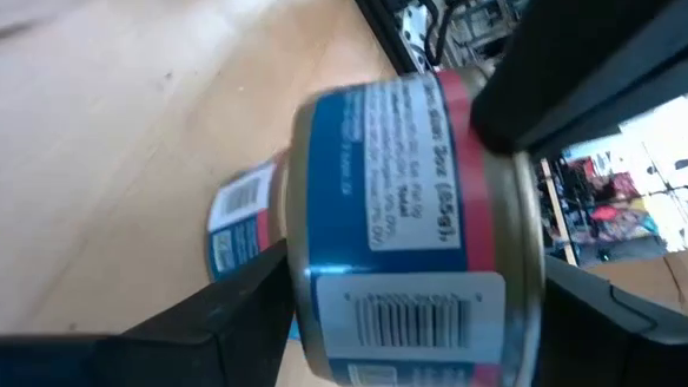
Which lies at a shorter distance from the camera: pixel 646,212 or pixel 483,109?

pixel 483,109

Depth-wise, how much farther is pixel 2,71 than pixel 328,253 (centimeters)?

3.2

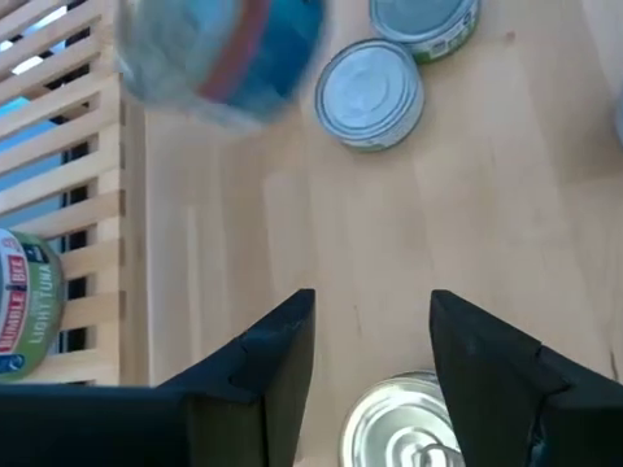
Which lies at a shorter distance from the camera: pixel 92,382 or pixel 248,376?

pixel 248,376

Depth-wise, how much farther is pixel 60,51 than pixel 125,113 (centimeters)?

3.8

